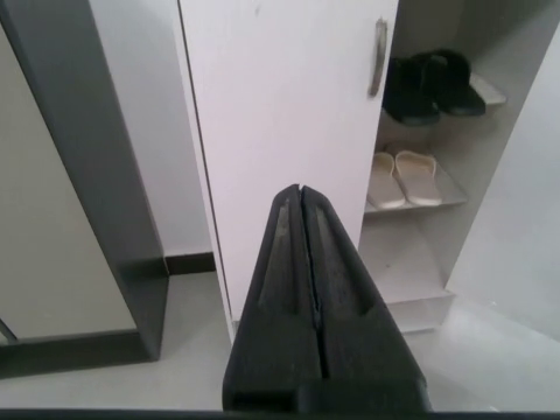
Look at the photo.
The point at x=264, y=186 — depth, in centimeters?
From where the picture was taken, the point at x=264, y=186 is about 58.4 centimeters away.
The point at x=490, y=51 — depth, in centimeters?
From where the picture was taken, the point at x=490, y=51 is about 64.5 centimeters away.
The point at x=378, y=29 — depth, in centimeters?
From where the picture was taken, the point at x=378, y=29 is about 46.3 centimeters away.
